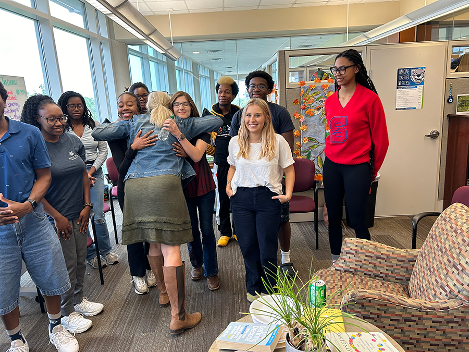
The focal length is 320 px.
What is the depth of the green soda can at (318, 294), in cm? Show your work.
Edge pixels: (317, 278), (317, 307)
Actual size ≈ 11.2 cm
Size in the image = 307 − 278 = 29 px
Depth = focal length × actual size ÷ size in the image = 320 × 11.2 ÷ 29 = 123.6 cm
